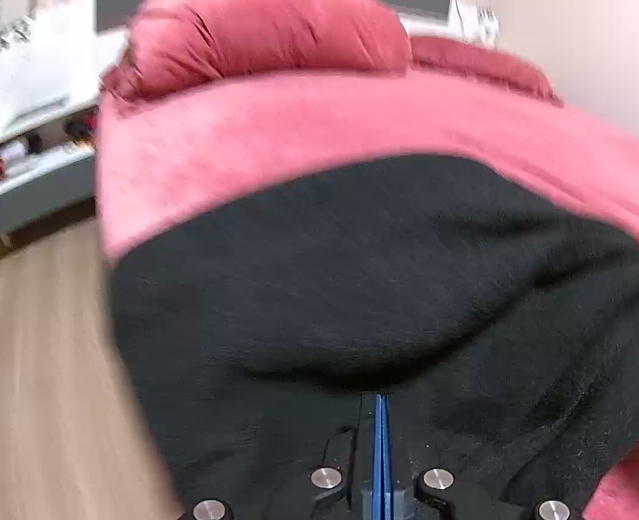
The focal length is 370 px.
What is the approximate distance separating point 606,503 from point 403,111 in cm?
71.7

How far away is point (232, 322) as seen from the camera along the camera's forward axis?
0.454 ft

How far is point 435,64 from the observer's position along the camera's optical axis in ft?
4.283

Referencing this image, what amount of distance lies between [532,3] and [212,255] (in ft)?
8.788

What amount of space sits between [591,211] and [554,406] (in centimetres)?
44.0

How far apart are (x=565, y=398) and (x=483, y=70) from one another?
1486mm

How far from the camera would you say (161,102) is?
2.521 ft

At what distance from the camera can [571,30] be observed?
1557 mm

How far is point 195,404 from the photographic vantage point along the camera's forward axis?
0.116m

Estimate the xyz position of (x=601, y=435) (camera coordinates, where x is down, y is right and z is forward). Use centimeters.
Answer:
(6.9, 11.2, 10.6)

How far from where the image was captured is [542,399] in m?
0.125

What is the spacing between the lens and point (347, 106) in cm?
69.3

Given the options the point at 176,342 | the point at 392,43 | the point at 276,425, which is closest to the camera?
the point at 276,425

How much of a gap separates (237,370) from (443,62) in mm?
1525

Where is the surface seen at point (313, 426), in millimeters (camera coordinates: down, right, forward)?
(53, -3, 112)

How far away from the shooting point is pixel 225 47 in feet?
2.591

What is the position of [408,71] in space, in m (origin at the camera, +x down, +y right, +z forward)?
(-0.667, 0.283, 1.160)

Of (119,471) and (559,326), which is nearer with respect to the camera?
(559,326)

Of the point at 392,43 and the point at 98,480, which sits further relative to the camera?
the point at 392,43

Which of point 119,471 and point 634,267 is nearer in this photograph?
point 634,267

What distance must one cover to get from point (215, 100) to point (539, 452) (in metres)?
0.815

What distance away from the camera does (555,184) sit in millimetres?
487

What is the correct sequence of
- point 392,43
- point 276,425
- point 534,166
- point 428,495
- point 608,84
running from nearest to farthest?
1. point 428,495
2. point 276,425
3. point 534,166
4. point 392,43
5. point 608,84
